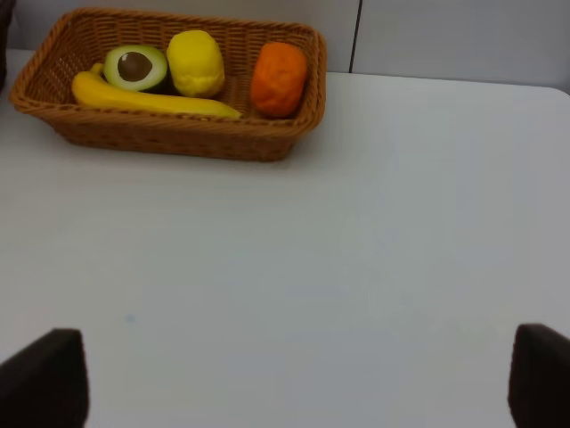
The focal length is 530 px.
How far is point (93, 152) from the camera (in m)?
0.558
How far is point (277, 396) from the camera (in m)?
0.388
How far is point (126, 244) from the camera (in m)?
0.477
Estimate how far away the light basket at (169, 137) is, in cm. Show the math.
Actual size ~ 29.5 cm
Opposite edges: (21, 72), (325, 96)
Size in pixels = sqrt((325 - 21)**2 + (96 - 72)**2) = 305 px
Distance = focal length * actual size / size in pixels = 530 * 29.5 / 305 = 51.3 cm
